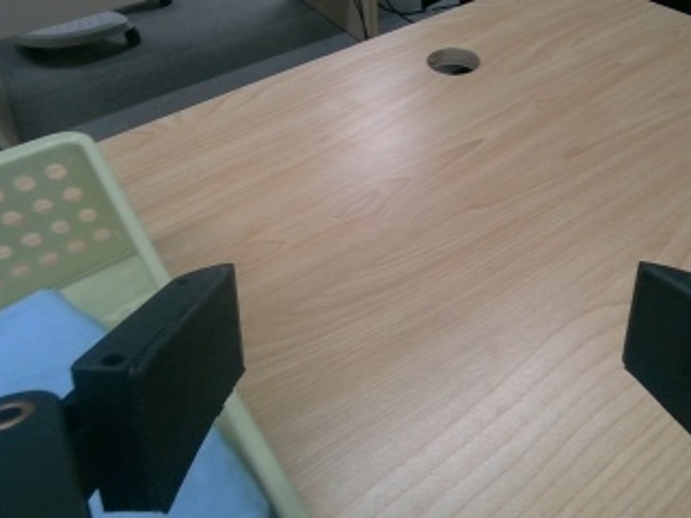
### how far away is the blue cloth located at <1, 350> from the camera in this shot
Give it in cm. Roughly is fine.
21 centimetres.

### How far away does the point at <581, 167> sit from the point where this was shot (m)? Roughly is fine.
0.32 metres.

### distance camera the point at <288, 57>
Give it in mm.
1639 millimetres.

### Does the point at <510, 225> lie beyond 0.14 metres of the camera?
Yes.

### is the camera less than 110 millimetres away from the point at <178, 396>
Yes.

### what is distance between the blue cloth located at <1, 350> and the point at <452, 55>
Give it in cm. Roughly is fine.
41 centimetres.

